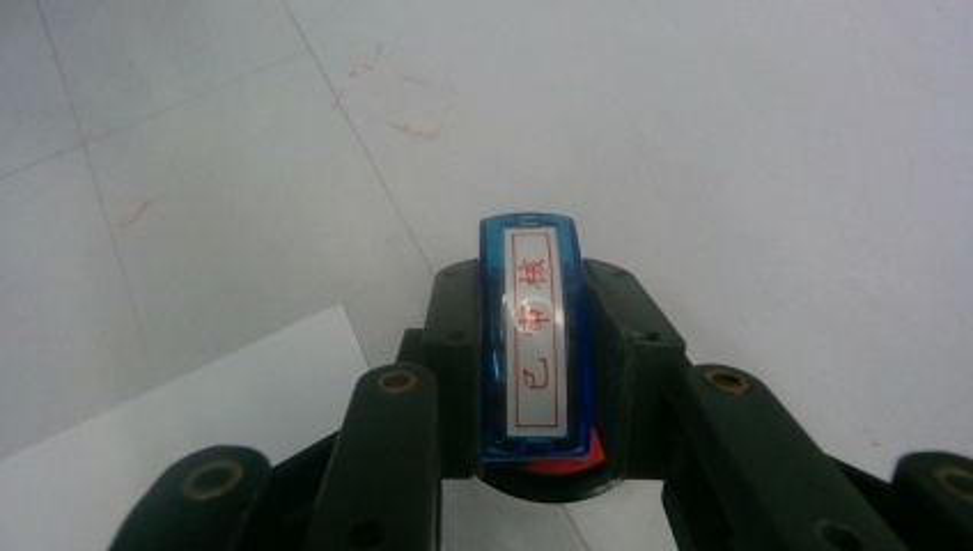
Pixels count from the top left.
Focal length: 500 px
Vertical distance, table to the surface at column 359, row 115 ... 0.0 centimetres
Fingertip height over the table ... 4.6 centimetres
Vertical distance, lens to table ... 15.3 centimetres
